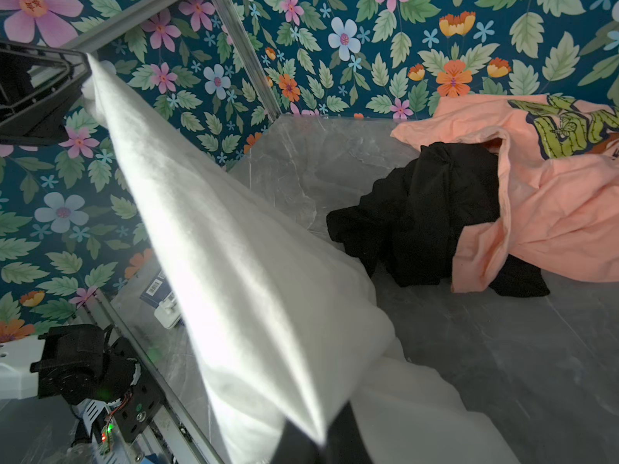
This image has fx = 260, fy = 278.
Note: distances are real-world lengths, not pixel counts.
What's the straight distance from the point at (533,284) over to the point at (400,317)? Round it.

17 centimetres

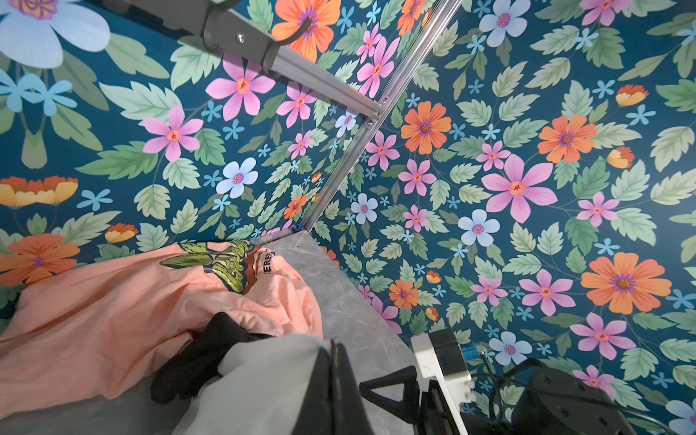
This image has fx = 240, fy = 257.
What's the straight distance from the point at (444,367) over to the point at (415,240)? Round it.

46 centimetres

